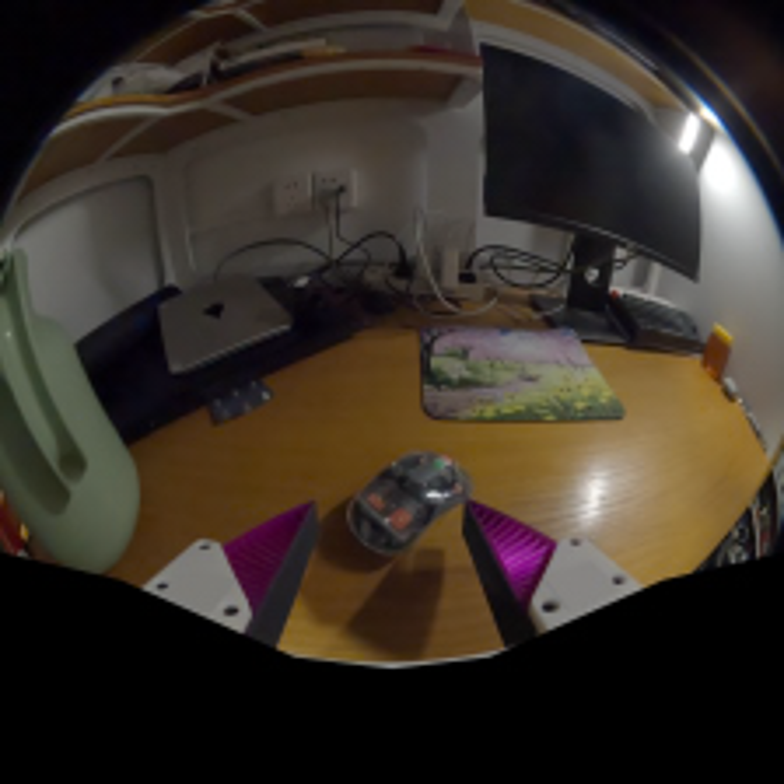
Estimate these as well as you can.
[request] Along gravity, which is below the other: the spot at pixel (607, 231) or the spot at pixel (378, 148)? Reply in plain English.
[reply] Of the spot at pixel (607, 231) and the spot at pixel (378, 148), the spot at pixel (607, 231) is lower.
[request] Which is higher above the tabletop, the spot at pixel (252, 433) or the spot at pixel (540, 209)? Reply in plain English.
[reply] The one that's higher is the spot at pixel (540, 209).
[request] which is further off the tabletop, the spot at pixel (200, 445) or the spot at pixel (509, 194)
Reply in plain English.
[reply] The one that's higher is the spot at pixel (509, 194).
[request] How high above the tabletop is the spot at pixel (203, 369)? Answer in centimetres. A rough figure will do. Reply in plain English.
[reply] The spot at pixel (203, 369) is 4cm above the tabletop.
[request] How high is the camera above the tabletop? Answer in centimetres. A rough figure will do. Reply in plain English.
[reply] The camera is 21cm above the tabletop.
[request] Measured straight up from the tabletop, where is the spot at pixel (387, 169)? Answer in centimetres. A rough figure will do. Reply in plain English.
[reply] Measured up from the tabletop, the spot at pixel (387, 169) is at 25cm.
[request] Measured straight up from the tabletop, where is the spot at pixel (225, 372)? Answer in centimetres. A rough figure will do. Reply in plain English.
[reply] Relative to the tabletop, the height of the spot at pixel (225, 372) is 3cm.
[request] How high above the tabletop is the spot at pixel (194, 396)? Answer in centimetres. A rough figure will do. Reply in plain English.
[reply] Measured up from the tabletop, the spot at pixel (194, 396) is at 2cm.
